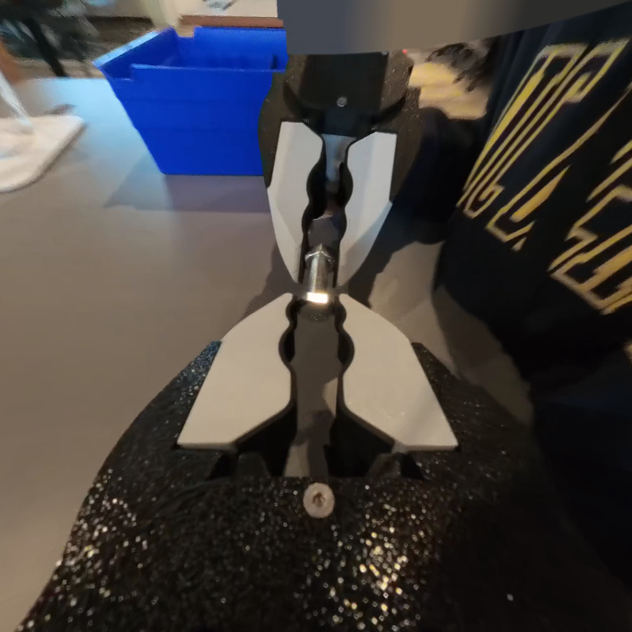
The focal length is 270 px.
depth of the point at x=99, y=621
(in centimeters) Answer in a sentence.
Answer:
Looking through the camera, the point at x=99, y=621 is about 3.7 cm away.
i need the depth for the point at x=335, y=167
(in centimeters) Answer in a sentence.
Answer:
Along the camera's viewing axis, the point at x=335, y=167 is 18.8 cm out.
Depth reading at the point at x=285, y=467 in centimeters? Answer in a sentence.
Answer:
The image puts the point at x=285, y=467 at a depth of 14.5 cm.
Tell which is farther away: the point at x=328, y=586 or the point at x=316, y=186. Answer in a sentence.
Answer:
Ranking the point at x=328, y=586 and the point at x=316, y=186 by depth, the farther comes out as the point at x=316, y=186.
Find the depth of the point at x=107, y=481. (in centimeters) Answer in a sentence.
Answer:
Seen from the camera, the point at x=107, y=481 lies at a depth of 5.6 cm.
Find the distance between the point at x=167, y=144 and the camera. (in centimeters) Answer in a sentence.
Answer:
The distance between the lens and the point at x=167, y=144 is 30.0 cm.
